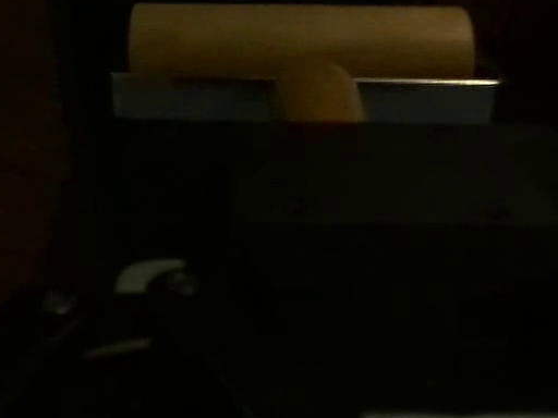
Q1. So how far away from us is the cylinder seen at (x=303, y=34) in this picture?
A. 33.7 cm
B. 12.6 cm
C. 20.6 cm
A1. C.

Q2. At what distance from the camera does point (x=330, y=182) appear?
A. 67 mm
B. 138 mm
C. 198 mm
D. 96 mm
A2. B.

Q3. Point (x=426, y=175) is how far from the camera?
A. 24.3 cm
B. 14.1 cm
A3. B.

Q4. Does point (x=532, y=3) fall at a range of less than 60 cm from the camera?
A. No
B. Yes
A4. B.

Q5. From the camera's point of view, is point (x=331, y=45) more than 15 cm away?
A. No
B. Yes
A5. B.

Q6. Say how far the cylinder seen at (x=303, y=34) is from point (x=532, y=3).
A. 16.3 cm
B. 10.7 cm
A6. A.

